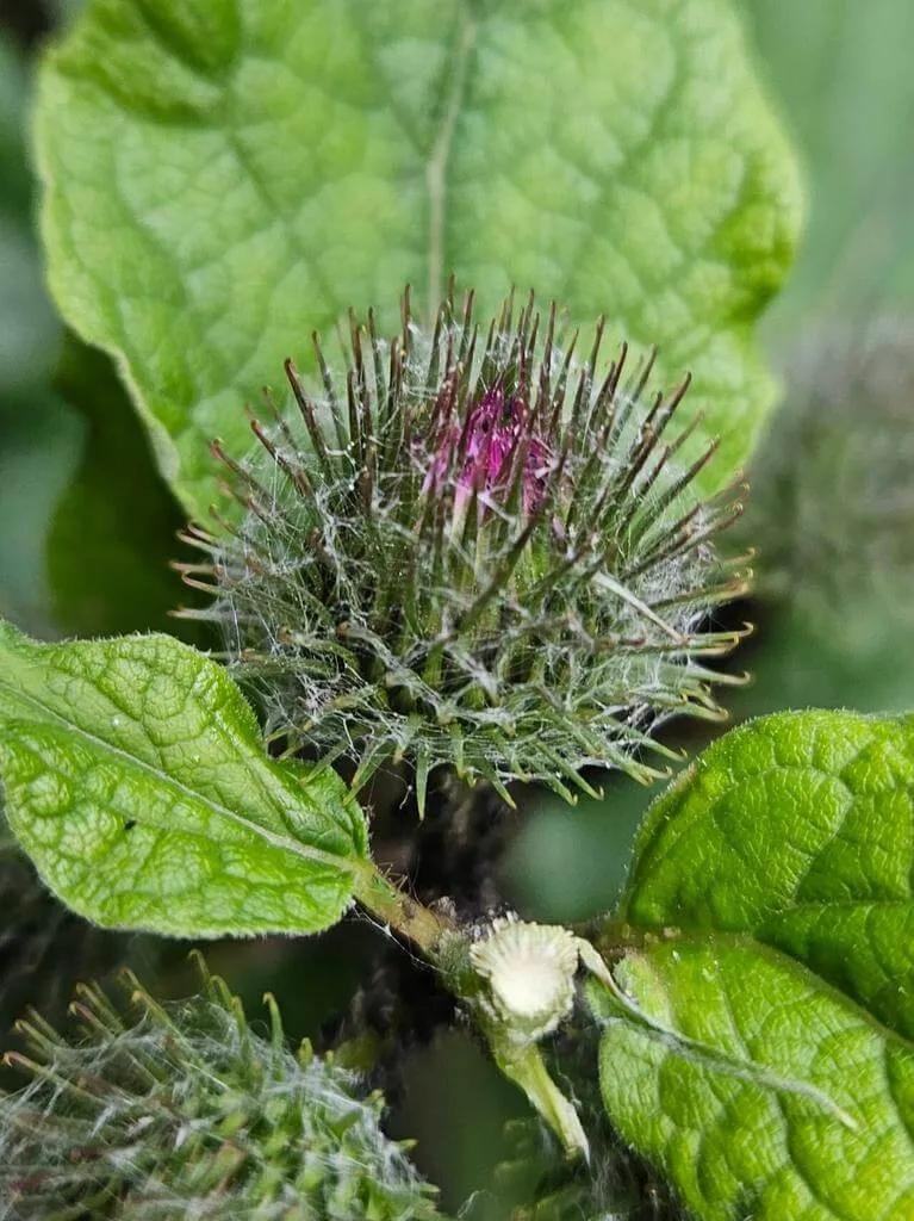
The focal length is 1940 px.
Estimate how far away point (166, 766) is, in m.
0.09
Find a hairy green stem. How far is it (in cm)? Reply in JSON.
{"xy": [402, 912], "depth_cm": 9.2}
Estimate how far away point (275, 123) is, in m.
0.11
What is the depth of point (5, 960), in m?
0.10
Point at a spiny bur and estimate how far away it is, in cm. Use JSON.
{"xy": [471, 558], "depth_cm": 8.8}
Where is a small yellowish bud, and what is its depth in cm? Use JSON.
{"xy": [527, 975], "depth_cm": 8.8}
